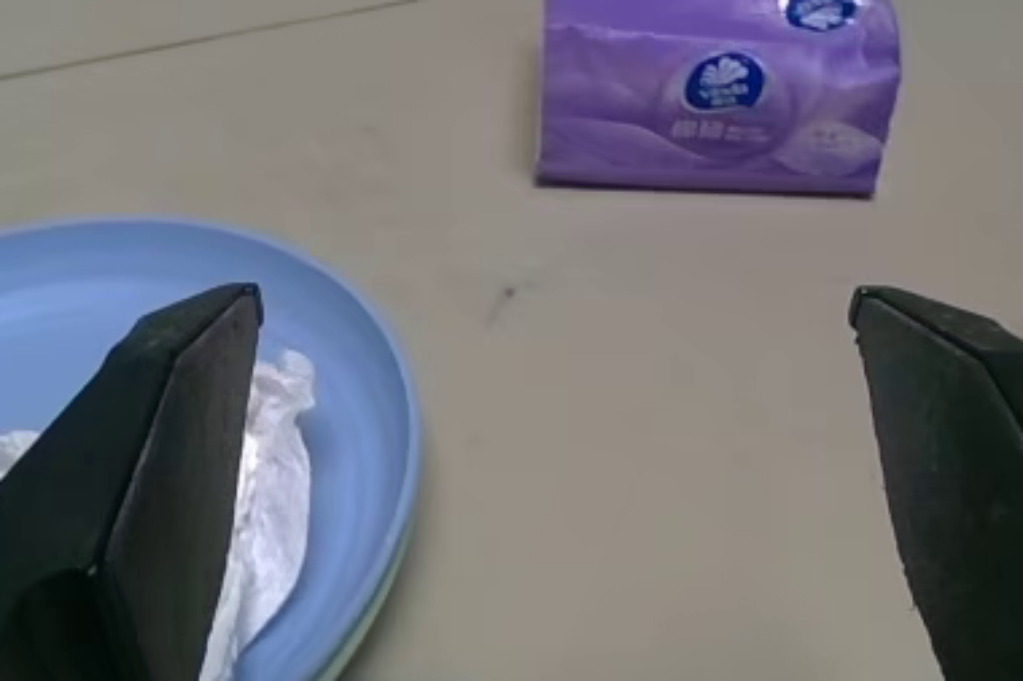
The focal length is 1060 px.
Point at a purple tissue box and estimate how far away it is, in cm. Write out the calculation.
Location: (693, 74)
Endpoints: (545, 56), (897, 73)
Apparent size = sqrt((897 - 545)^2 + (73 - 56)^2) = 352 px
Physical size: about 11.1 cm
Depth = focal length * physical size / apparent size = 1060 * 11.1 / 352 = 33.4 cm
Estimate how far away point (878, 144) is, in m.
0.347
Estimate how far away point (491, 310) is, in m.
0.322
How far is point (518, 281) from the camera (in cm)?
33.3
